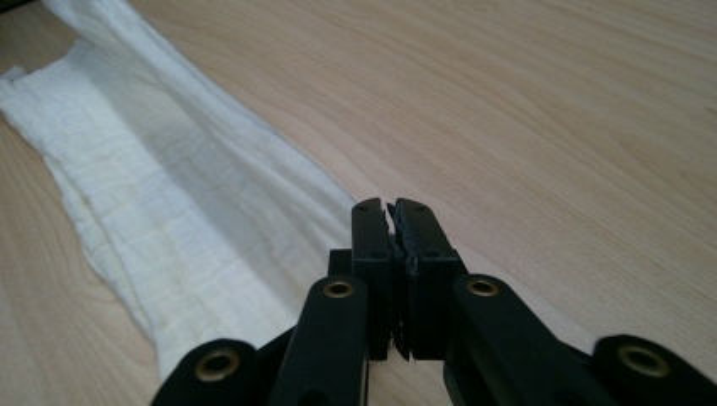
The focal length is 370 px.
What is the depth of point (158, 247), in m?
0.176
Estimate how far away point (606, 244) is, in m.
0.165
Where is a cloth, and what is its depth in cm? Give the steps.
Location: (168, 210)
Opposite edges: (72, 223), (248, 112)
Size in the image = √((248 - 72)² + (223 - 112)²) = 208 px
True size ≈ 11.0 cm
Depth = focal length × true size / size in the image = 370 × 11.0 / 208 = 19.6 cm
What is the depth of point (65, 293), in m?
0.165
